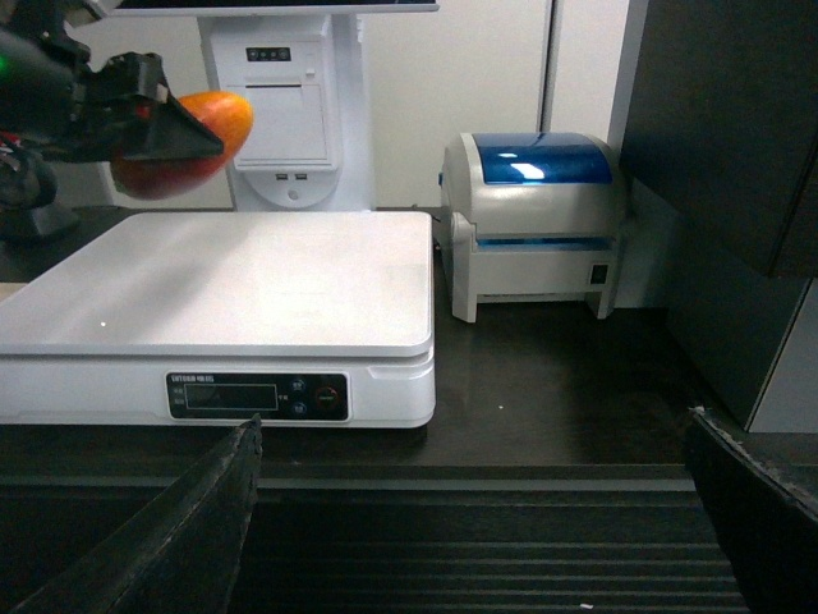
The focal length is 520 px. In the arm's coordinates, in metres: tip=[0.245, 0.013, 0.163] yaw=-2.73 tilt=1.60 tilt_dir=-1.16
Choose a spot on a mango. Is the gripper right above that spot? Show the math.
Mango: pixel (221, 118)
Where the gripper would land: below the image
Offset right in the image ≈ -0.149 m
Offset up in the image ≈ 0.296 m
Image right, in the arm's axes = (cos(yaw), sin(yaw)) = (cos(-2.73), sin(-2.73)) = (-0.916, -0.400)
Image up, in the arm's axes = (-sin(yaw), cos(yaw)) = (0.400, -0.916)
Move = offset right × image right + offset up × image up = -0.149 × (-0.916, -0.400) + 0.296 × (0.400, -0.916) = (0.255, -0.212) m
New position = tip + move = (0.245, 0.013) + (0.255, -0.212) = (0.500, -0.199) m
Distance to move = √(0.255² + (-0.212)²) = 0.332 m
Lined up (within 0.02 m)? 0.332 ≥ 0.02, so no
